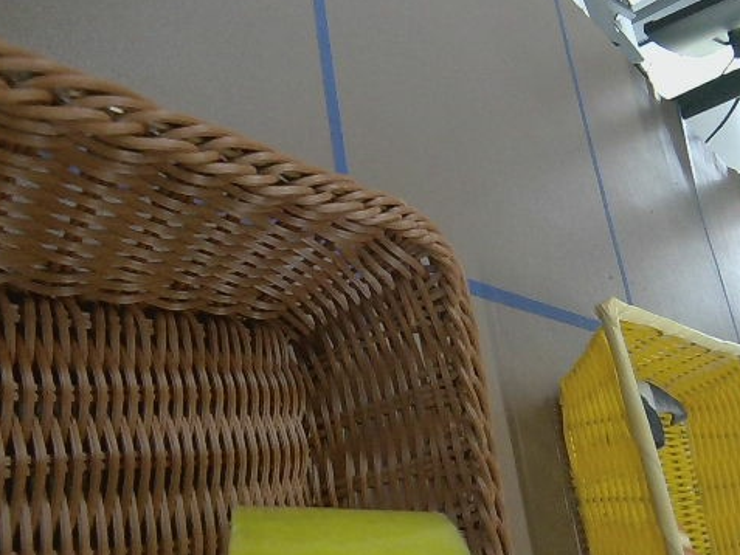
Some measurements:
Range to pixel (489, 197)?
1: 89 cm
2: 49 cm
2
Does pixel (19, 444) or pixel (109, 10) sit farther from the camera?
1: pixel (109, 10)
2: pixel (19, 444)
1
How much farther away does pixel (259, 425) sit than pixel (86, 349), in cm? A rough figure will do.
4 cm
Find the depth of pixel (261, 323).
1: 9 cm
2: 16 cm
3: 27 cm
3
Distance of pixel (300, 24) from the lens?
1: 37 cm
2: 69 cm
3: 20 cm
1
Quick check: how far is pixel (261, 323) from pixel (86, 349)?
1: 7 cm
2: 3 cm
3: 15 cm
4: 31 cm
1
